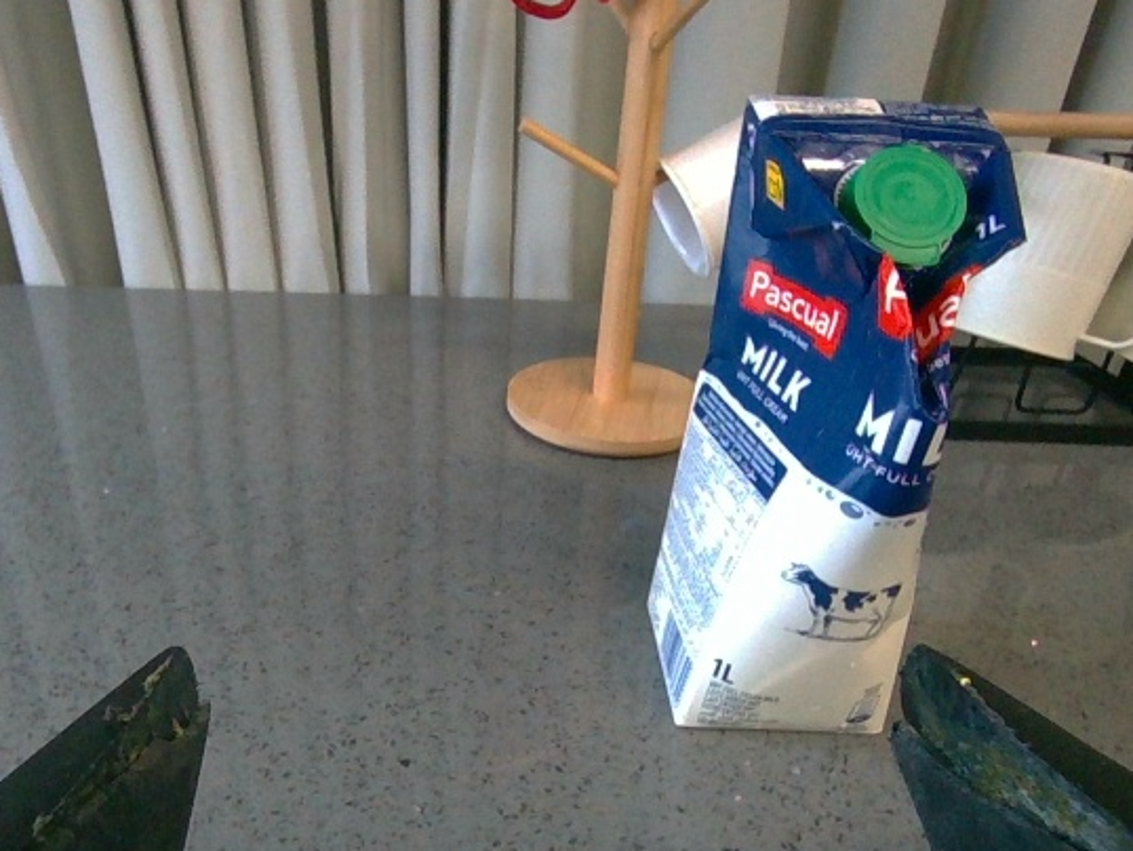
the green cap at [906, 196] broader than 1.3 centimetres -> yes
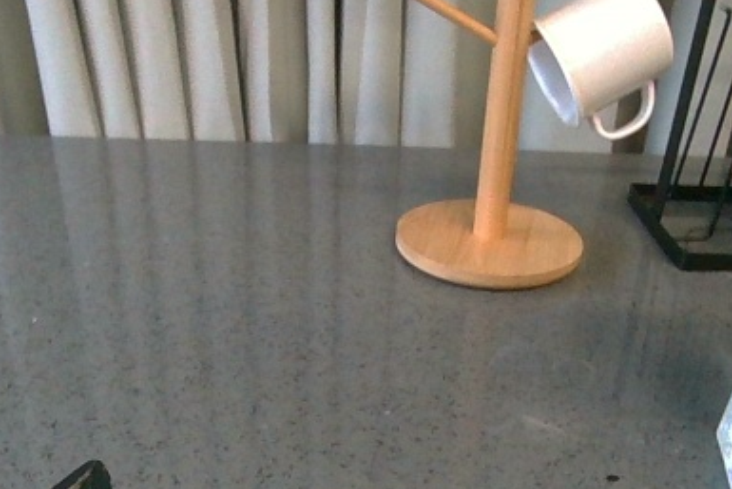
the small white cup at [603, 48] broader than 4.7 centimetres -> yes
